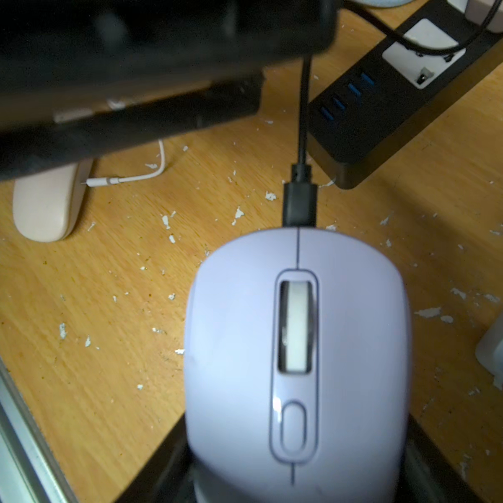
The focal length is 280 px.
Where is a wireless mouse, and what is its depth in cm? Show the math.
Position in the image: (267, 449)
Edge pixels: (184, 365), (410, 364)
Span in the image = √((410 - 184)² + (365 - 364)²) = 226 px
Real span ≈ 5.3 cm
Depth = focal length · real span / span in the image = 280 · 5.3 / 226 = 6.6 cm
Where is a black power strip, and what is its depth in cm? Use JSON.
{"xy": [373, 110], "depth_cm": 16.4}
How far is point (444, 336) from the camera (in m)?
0.159
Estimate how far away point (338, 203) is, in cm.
18.8
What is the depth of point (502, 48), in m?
0.166
